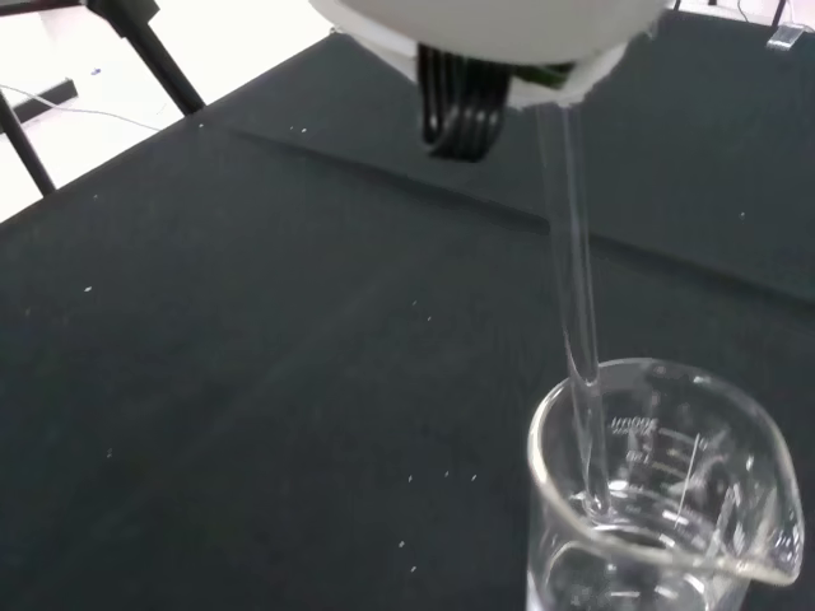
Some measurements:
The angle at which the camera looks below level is 41°.
